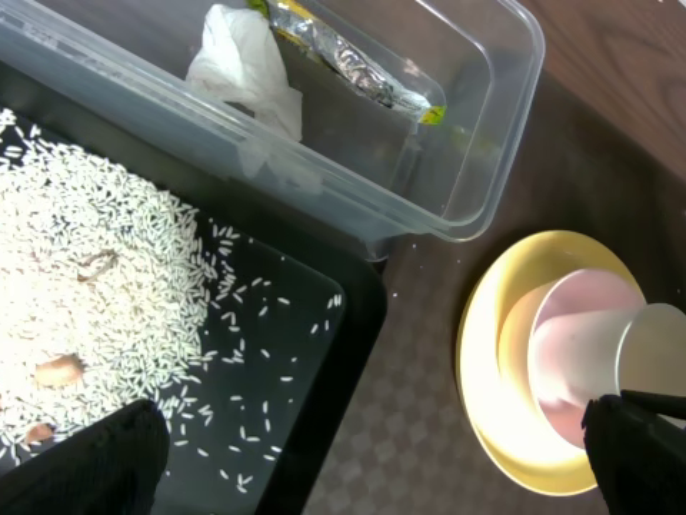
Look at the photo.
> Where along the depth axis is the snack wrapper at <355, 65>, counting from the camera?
25.9 centimetres
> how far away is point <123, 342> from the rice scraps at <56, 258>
5.4 centimetres
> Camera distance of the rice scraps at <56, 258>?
24.2 centimetres
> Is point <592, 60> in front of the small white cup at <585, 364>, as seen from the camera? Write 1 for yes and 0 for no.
0
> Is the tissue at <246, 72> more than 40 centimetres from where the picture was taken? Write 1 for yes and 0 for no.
0
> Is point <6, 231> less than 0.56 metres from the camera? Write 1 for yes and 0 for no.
1
